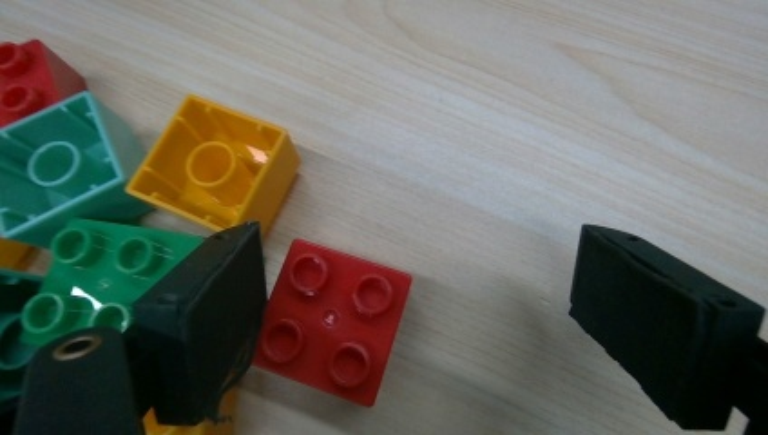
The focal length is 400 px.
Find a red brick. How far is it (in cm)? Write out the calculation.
Pixel: (330, 321)
Opposite edges: (311, 385), (352, 255)
Apparent size = √((352 - 311)² + (385 - 255)²) = 136 px
Actual size ≈ 3.2 cm
Distance from the camera = focal length × actual size / apparent size = 400 × 3.2 / 136 = 9.4 cm
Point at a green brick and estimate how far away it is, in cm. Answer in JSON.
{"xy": [116, 263], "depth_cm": 9.3}
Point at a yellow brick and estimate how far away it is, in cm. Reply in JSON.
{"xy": [216, 167], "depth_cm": 10.9}
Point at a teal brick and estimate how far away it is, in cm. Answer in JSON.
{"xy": [58, 167], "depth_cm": 11.0}
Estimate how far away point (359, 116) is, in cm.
13.3
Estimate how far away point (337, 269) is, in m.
0.10
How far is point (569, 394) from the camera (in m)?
0.11
